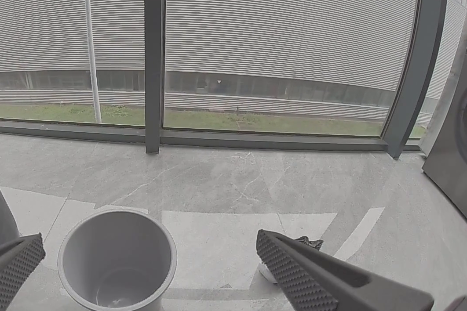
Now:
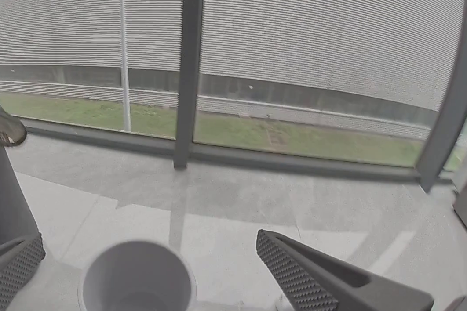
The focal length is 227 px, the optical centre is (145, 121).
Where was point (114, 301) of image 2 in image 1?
[99, 282]
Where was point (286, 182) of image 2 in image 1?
[255, 158]
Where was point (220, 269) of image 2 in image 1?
[200, 242]
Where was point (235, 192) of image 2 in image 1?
[207, 172]
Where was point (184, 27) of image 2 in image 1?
[147, 18]
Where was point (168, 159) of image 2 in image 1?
[140, 146]
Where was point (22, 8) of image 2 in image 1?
out of view
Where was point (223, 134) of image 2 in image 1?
[191, 119]
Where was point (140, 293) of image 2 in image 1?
[124, 272]
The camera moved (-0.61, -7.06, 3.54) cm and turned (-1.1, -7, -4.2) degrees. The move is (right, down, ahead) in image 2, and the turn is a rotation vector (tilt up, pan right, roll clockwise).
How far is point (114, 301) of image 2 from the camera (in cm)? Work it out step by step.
Same point in image 1: (99, 282)
Lens distortion: too large to triangulate
Depth by eye ≈ 51.0 cm
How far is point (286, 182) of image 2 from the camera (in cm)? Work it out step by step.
Same point in image 1: (255, 158)
Lens distortion: too large to triangulate
Depth by eye ≈ 89.8 cm
